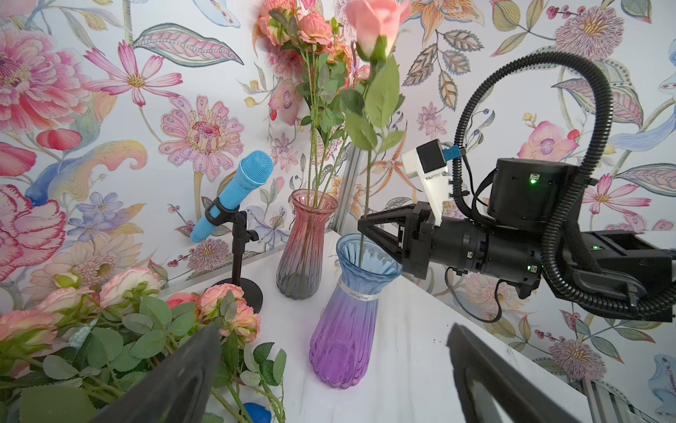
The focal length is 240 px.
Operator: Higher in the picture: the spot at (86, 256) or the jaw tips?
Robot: the spot at (86, 256)
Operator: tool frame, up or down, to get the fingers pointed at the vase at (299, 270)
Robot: down
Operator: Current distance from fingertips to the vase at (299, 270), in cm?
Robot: 42.8
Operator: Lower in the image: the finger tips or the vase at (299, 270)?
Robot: the finger tips
